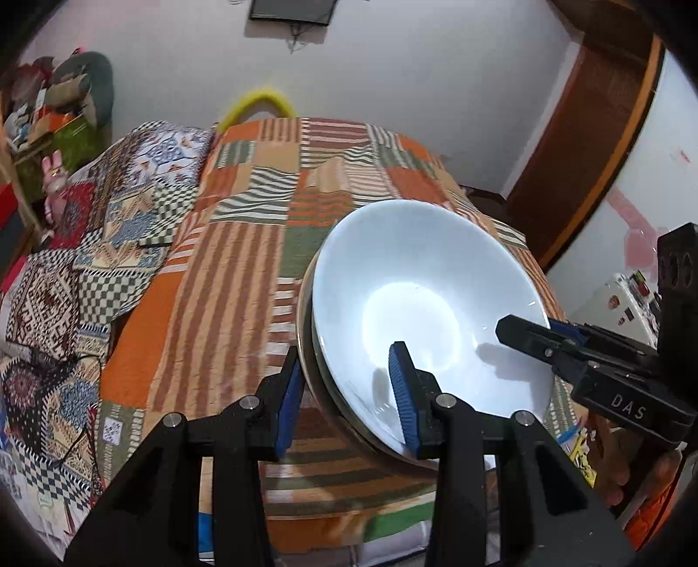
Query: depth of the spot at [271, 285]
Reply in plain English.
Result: About 0.310 m from the camera.
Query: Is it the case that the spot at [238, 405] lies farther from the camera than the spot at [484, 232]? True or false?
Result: False.
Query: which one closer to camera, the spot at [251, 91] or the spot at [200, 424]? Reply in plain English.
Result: The spot at [200, 424] is closer.
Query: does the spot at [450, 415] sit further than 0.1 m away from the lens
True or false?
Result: False.
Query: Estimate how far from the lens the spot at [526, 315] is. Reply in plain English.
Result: Somewhere near 0.145 m.
